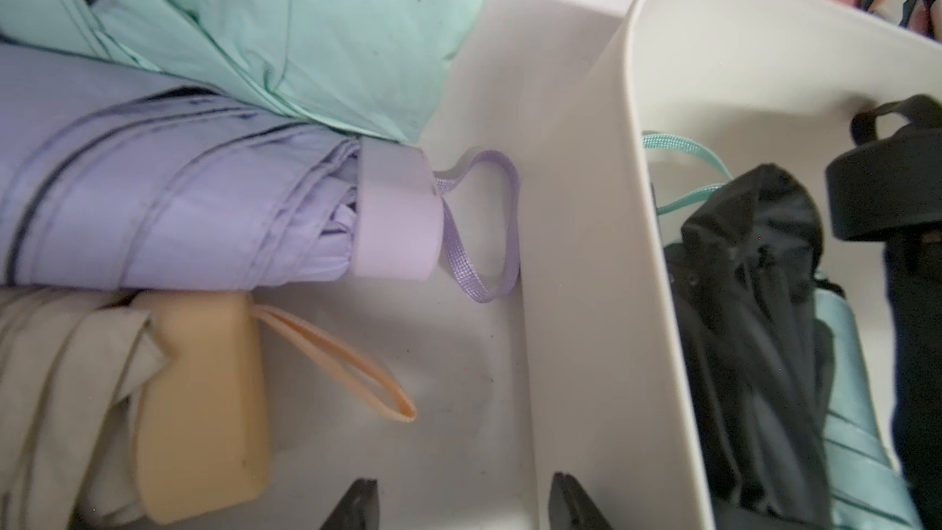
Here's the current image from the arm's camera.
Still short of the mint umbrella at <287, 35> after the jaws advance 20 mm straight ahead?
A) No B) Yes
B) Yes
Still short of the lilac umbrella at <143, 190> after the jaws advance 20 mm straight ahead?
A) No B) Yes
A) No
Sideways distance, fingertips to the lilac umbrella at <143, 190>?
A) right 62 mm B) left 62 mm
B) left 62 mm
Euclidean distance, fingertips → the beige umbrella at <189, 406>?
A) 209 mm B) 68 mm C) 119 mm D) 365 mm
B) 68 mm
What would it take, sideways and vertically, for the arm to point at the mint umbrella at <287, 35>?
A) right 42 mm; down 97 mm B) left 42 mm; down 97 mm C) left 42 mm; up 97 mm D) right 42 mm; up 97 mm
C) left 42 mm; up 97 mm
